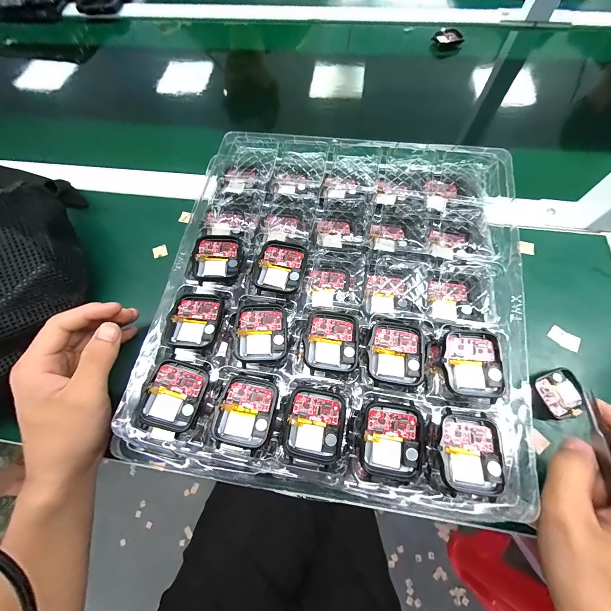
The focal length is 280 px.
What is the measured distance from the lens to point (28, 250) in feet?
0.855

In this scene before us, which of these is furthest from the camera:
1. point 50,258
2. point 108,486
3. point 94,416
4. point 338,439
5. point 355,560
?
point 108,486

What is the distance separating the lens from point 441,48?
1.590 ft

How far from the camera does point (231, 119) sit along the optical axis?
1.052m

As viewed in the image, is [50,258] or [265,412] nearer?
[265,412]

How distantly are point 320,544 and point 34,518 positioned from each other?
27.3cm

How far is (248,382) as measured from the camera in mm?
201

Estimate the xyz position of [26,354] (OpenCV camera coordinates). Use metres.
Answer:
(-0.211, 0.037, 0.215)

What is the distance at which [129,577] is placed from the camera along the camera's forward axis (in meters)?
0.788

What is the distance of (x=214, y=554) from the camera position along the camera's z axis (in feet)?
1.087

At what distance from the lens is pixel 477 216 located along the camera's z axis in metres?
0.241

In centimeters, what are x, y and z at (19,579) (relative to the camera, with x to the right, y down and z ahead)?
(-15.0, 14.4, 14.9)

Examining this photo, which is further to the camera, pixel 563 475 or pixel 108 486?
pixel 108 486

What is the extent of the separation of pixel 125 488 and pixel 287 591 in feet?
2.417

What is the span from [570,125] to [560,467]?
49.13 inches

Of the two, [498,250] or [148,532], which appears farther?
[148,532]

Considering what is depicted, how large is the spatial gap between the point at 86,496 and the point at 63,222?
0.269 metres

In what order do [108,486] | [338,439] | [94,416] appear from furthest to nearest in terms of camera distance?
1. [108,486]
2. [94,416]
3. [338,439]

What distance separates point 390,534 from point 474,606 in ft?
0.806

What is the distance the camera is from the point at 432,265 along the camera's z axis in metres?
0.225

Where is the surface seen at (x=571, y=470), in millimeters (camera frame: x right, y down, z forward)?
(177, 109, 189)

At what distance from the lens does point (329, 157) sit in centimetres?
27.4

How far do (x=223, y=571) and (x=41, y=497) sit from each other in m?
0.225
